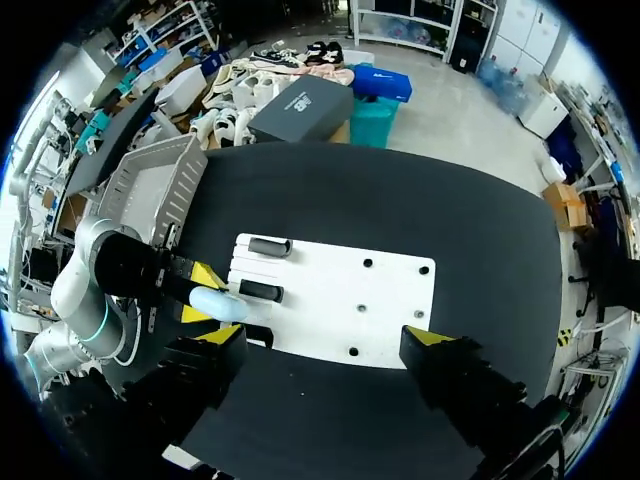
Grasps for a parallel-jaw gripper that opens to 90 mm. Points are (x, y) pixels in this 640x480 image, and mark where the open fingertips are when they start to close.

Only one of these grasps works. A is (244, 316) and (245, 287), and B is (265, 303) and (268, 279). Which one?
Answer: B

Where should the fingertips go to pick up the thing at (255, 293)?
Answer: [[263, 306], [268, 276]]

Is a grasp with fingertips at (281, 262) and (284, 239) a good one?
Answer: Yes

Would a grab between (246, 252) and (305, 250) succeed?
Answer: Yes

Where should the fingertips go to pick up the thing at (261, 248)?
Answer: [[271, 264], [278, 236]]

